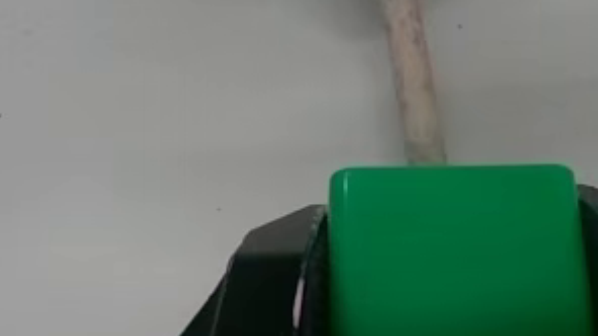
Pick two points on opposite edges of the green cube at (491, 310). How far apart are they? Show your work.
True size ≈ 2.6 cm
Edge pixels: (331, 316), (590, 307)
Size in the image = sqrt((590 - 331)^2 + (316 - 307)^2) = 259 px
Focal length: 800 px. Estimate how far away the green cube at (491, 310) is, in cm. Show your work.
Depth = focal length * true size / size in the image = 800 * 2.6 / 259 = 8.0 cm
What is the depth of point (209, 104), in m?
0.122
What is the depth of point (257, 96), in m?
0.122
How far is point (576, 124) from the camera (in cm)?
12.3
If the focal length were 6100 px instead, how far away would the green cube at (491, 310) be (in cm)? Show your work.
Depth = focal length * true size / size in the image = 6100 * 2.6 / 259 = 61.2 cm
